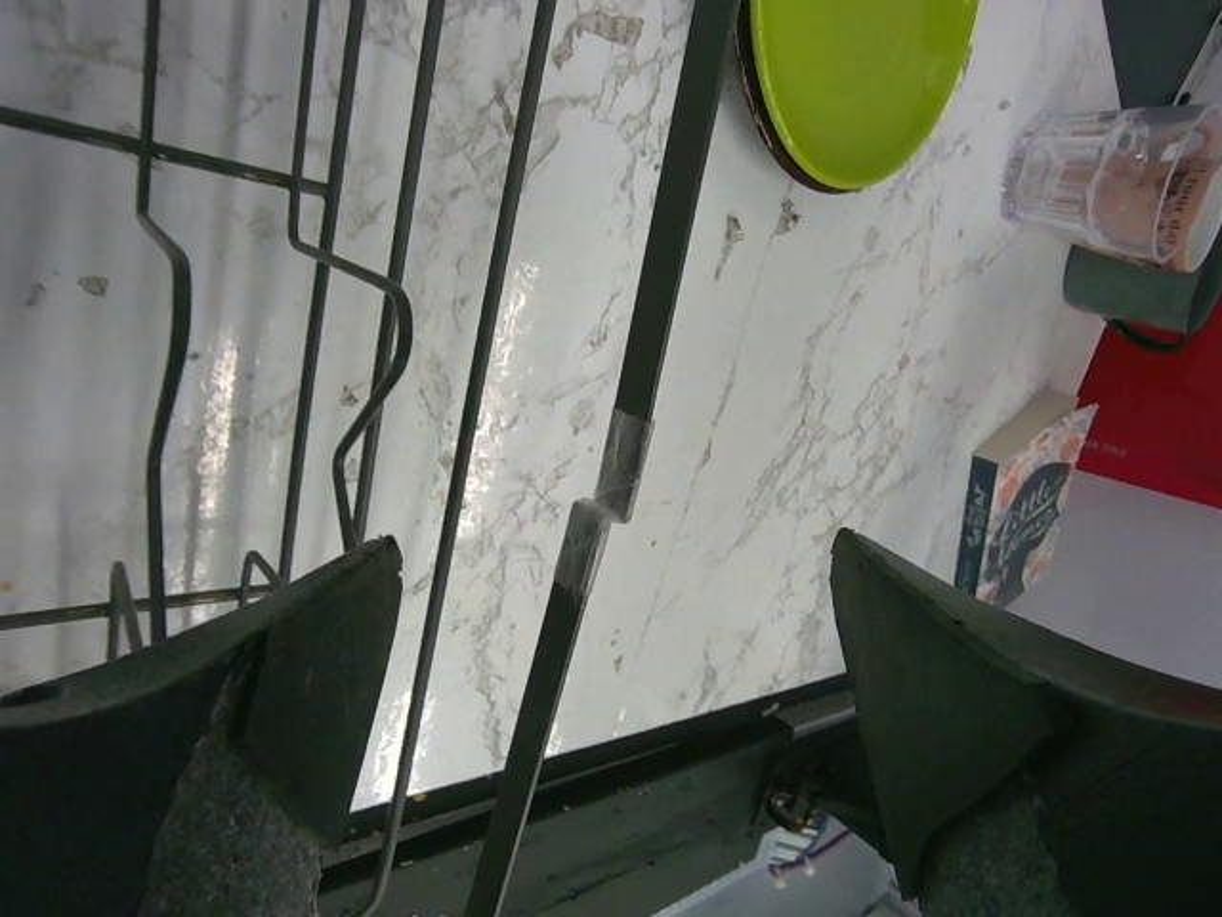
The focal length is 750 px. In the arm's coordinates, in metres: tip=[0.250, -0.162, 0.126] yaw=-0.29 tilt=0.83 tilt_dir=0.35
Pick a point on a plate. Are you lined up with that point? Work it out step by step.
Plate: at (860, 75)
Going straight down, the gripper lands at: (595, 544)
Gap right in the image ≈ 0.227 m
Gap up in the image ≈ 0.098 m
Image right, in the arm's axes = (cos(yaw), sin(yaw)) = (cos(-0.29), sin(-0.29)) = (0.958, -0.286)
Image up, in the arm's axes = (-sin(yaw), cos(yaw)) = (0.286, 0.958)
Move = gap right × image right + gap up × image up = 0.227 × (0.958, -0.286) + 0.098 × (0.286, 0.958) = (0.245, 0.029) m
Goal = tip + move = (0.250, -0.162) + (0.245, 0.029) = (0.495, -0.133) m
Length of the move = √(0.245² + 0.029²) = 0.247 m
Lined up (within 0.02 m)? 0.247 ≥ 0.02, so no
